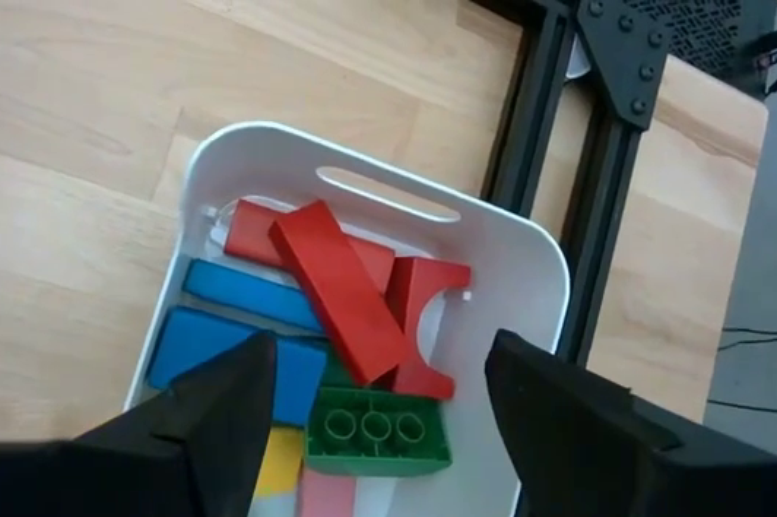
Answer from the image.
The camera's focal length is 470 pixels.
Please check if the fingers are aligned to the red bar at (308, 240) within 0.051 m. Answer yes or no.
Yes
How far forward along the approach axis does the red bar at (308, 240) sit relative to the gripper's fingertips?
Along the gripper's pointing direction, the red bar at (308, 240) lies ahead of the fingertips by 92 mm.
